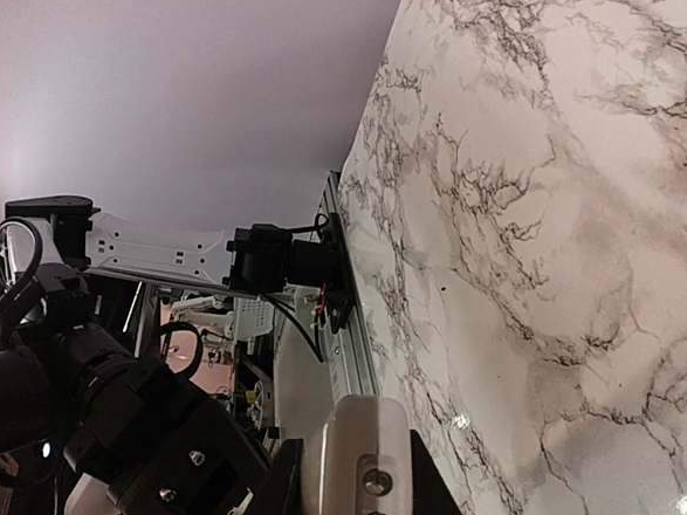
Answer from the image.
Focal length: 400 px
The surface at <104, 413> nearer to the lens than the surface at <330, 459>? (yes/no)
No
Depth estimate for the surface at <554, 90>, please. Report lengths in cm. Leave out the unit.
19.1
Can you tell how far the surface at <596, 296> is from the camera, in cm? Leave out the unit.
15.4
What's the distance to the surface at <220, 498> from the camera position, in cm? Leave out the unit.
14.4
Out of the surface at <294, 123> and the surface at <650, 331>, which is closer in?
surface at <650, 331>
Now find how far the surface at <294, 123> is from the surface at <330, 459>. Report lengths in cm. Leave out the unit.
63.1
